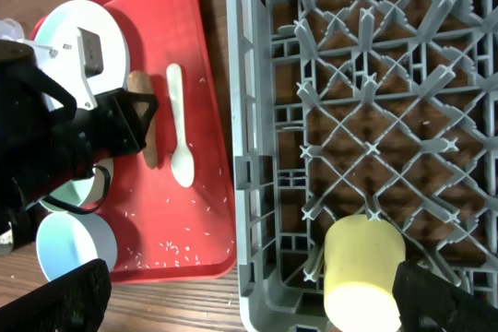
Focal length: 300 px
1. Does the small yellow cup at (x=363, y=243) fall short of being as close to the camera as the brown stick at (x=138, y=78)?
no
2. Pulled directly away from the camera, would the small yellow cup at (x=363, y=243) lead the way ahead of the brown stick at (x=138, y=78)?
no
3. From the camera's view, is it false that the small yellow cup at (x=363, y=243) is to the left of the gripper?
yes
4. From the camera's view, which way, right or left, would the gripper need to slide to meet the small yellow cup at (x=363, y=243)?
right
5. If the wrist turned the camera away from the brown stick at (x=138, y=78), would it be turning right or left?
right
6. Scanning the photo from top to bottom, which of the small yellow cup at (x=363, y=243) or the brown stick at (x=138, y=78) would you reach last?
the small yellow cup
